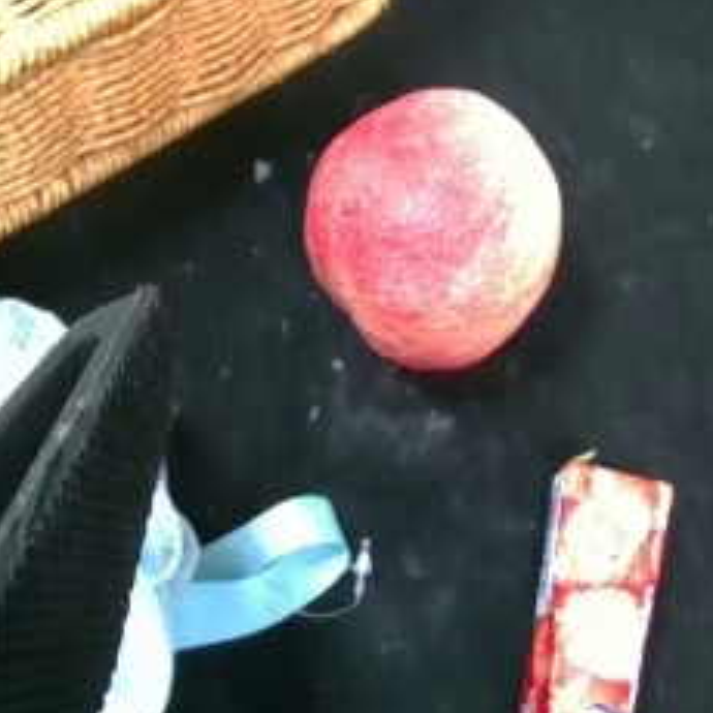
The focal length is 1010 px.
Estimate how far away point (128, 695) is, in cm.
17.3
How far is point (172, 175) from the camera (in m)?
0.299
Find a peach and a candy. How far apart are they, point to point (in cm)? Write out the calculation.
Peach: at (432, 227), depth: about 23.3 cm
Candy: at (581, 686), depth: about 24.3 cm
Gap in the image plane: about 11.6 cm
Depth gap = 24.3 - 23.3 = 1.0 cm
Total distance = sqrt(gap in the image plane^2 + depth gap^2) = sqrt(11.6^2 + 1.0^2) = 11.6 cm
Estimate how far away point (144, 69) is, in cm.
26.7
